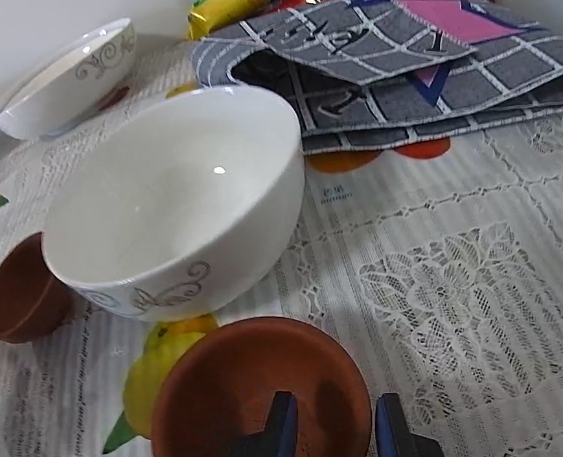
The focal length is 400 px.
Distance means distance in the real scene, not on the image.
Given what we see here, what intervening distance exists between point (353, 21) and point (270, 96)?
0.158 meters

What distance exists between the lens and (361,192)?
20.6 cm

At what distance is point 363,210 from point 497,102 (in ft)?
0.366

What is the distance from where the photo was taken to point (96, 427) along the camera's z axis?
15.5 cm

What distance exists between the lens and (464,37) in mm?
247

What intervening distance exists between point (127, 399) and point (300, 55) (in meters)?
0.240

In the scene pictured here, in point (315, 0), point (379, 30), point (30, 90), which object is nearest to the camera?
point (379, 30)

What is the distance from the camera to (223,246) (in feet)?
0.423

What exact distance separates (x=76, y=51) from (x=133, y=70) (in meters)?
0.100

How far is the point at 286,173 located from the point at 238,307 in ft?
0.229

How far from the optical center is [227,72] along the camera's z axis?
0.608ft

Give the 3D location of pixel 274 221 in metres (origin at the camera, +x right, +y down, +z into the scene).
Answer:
(-0.003, -0.003, 0.143)

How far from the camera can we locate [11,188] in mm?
345

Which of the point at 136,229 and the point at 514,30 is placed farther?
the point at 514,30

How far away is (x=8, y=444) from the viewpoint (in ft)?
0.523

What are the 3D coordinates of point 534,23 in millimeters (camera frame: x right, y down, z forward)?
(185, -173, 238)

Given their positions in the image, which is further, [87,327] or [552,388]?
[87,327]

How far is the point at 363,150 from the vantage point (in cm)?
22.8

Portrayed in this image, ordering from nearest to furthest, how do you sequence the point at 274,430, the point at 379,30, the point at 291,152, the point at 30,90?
the point at 274,430 < the point at 291,152 < the point at 379,30 < the point at 30,90

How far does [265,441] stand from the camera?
0.082 m

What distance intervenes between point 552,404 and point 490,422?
2.7 cm

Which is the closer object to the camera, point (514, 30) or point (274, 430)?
point (274, 430)

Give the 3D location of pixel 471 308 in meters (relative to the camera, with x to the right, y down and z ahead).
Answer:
(0.077, 0.031, 0.147)
